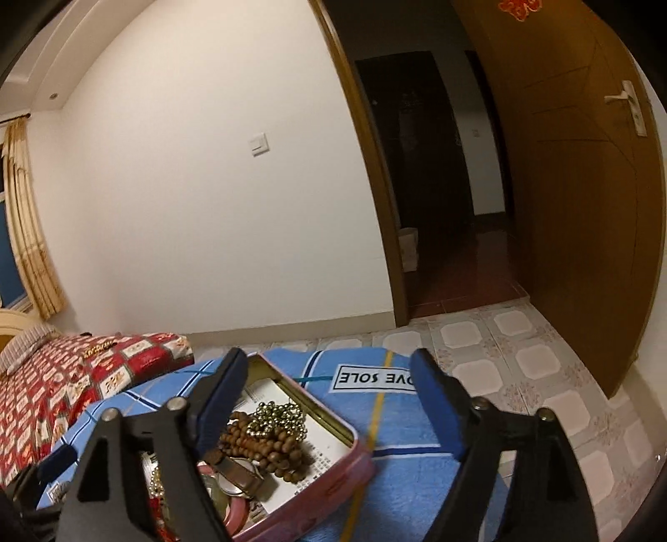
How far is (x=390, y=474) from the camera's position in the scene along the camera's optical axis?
0.13 metres

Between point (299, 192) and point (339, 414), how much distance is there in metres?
1.07

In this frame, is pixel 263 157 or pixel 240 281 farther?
pixel 240 281

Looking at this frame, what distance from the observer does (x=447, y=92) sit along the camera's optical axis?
1894 millimetres

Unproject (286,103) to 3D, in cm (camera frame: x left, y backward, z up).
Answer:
(18.0, -93.5, 82.1)

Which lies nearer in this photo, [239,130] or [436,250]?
[239,130]

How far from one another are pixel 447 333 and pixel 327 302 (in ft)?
2.11

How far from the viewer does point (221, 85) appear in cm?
91.0

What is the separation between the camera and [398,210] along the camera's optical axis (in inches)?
101.26

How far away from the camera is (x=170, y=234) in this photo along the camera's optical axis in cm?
130.3

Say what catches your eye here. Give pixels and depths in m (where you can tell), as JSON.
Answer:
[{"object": "tin", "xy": [329, 475], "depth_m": 0.108}, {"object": "pink bangle", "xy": [236, 511]}, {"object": "watch", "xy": [238, 480], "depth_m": 0.136}]

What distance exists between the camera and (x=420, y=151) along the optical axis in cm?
227.0

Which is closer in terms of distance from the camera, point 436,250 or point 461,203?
point 436,250

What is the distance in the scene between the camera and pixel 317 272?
4.184ft

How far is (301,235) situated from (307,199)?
0.18 m

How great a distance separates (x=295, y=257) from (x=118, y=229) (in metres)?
1.36

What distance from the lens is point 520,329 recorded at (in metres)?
0.96

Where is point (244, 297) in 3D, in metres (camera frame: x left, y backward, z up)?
(0.462, -1.408, -0.075)
